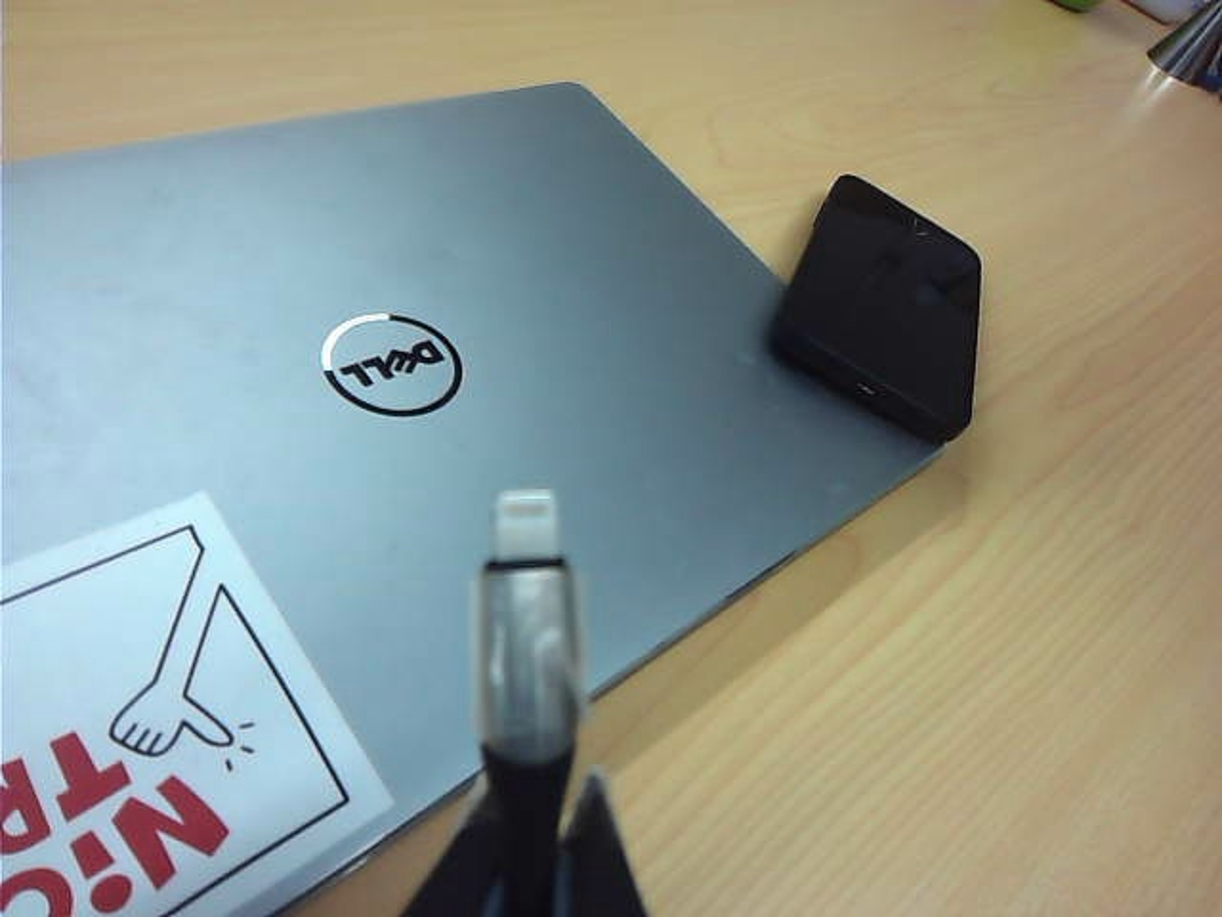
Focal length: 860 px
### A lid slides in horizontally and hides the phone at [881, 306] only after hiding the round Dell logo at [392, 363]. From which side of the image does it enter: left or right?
left

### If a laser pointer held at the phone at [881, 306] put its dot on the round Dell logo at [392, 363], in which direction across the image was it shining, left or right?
left

